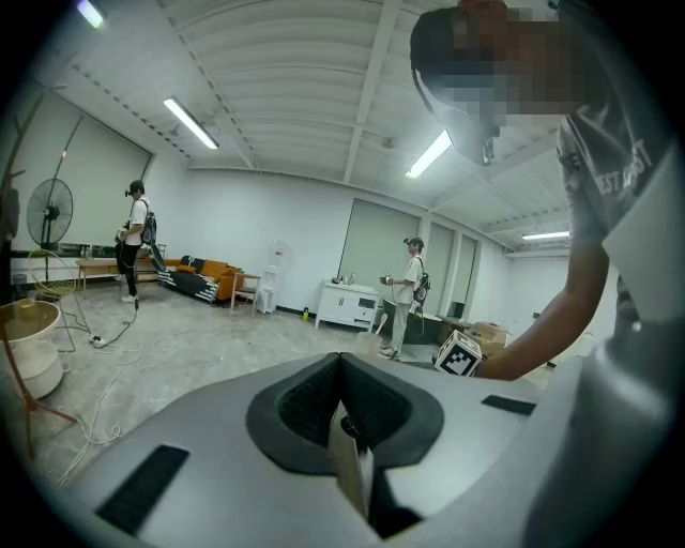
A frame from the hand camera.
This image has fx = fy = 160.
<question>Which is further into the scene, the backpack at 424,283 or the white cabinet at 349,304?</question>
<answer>The white cabinet</answer>
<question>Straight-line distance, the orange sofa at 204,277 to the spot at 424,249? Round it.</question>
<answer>15 ft</answer>
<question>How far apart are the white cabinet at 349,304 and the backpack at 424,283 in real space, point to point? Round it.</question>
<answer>4 ft</answer>
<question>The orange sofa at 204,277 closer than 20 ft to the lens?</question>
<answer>Yes</answer>
